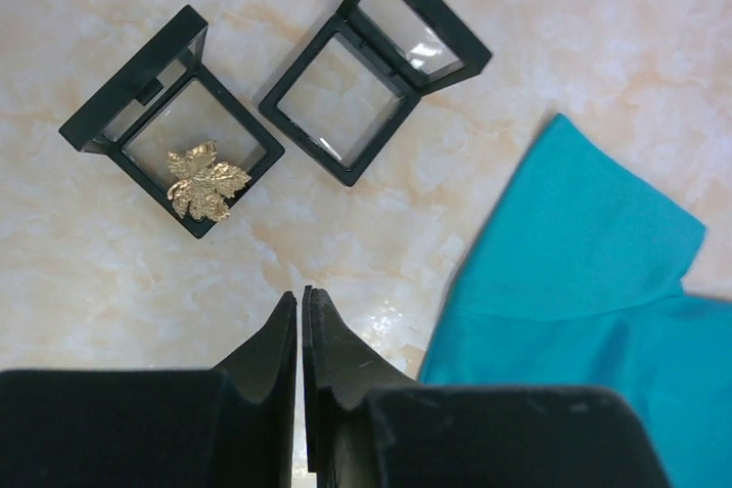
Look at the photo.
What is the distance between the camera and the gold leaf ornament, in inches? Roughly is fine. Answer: 9 in
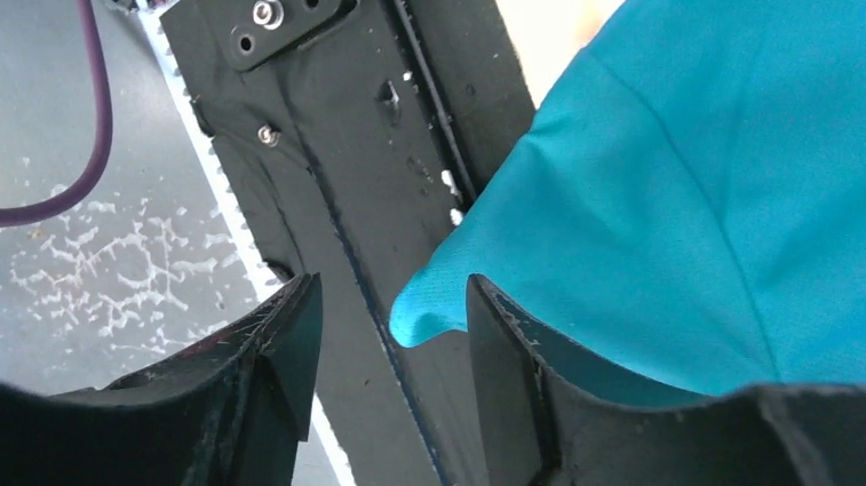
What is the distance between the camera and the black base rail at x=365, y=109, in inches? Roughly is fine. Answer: 8 in
